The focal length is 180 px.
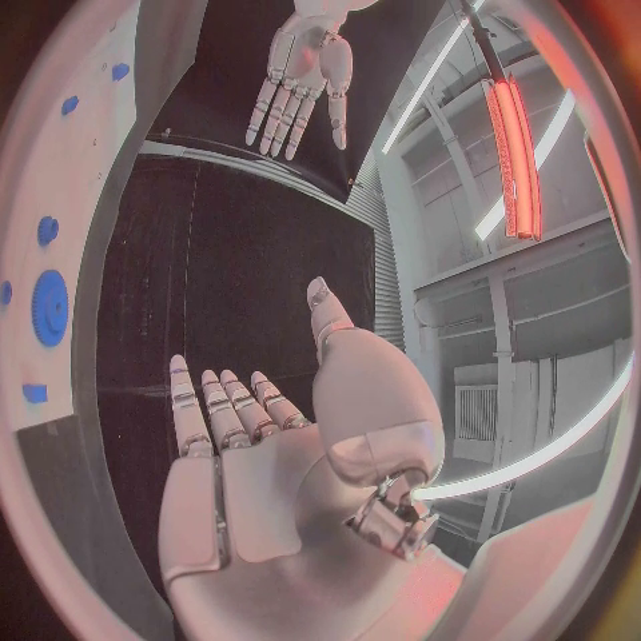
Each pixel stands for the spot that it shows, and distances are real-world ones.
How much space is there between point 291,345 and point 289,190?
63.0 centimetres

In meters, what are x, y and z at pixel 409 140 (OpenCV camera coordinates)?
(1.495, -2.260, 2.065)

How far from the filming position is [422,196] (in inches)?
85.12

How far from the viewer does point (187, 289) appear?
620 mm

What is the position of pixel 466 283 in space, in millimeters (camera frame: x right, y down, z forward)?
(1530, -293, 1414)

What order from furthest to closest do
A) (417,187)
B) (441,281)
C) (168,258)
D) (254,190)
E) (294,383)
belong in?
(417,187) > (441,281) > (294,383) > (254,190) > (168,258)

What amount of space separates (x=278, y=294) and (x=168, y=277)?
49.0cm

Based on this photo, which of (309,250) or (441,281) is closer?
(309,250)

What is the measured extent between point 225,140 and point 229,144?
1.07 inches

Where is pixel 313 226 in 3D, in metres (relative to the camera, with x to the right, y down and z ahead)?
(-0.005, -0.402, 0.914)

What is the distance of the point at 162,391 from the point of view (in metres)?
0.55

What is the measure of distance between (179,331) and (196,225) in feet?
1.17

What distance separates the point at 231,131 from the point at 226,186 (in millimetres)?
255

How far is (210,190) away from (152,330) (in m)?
0.52

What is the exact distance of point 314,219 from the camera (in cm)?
91.6

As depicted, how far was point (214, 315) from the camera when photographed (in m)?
0.69

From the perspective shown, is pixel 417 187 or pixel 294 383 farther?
pixel 417 187

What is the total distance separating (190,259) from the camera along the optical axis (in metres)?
0.61

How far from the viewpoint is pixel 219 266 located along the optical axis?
0.68m

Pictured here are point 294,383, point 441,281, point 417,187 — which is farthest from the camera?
point 417,187

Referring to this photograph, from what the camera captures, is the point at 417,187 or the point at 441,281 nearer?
the point at 441,281

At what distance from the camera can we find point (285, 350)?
0.87 m

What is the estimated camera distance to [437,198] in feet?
6.54
